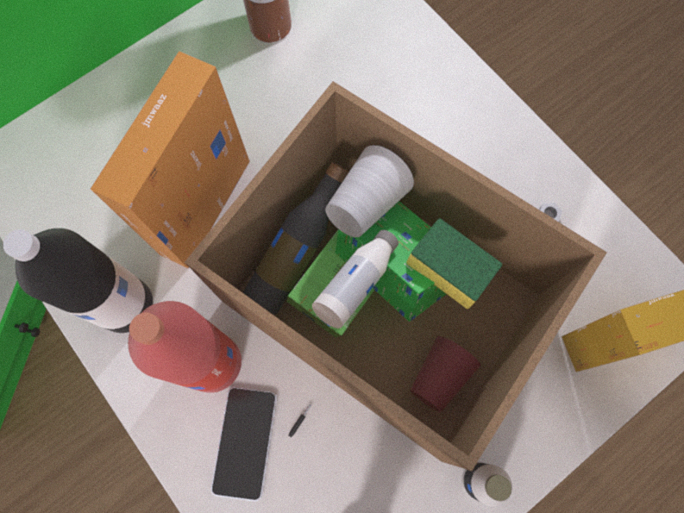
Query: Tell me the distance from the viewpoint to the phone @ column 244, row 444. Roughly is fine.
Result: 857 millimeters.
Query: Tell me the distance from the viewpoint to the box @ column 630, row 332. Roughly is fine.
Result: 700 millimeters.
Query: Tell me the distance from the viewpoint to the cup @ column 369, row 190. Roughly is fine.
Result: 767 millimeters.
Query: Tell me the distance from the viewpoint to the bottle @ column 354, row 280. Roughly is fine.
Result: 721 millimeters.
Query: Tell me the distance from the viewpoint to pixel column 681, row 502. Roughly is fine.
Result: 1568 millimeters.
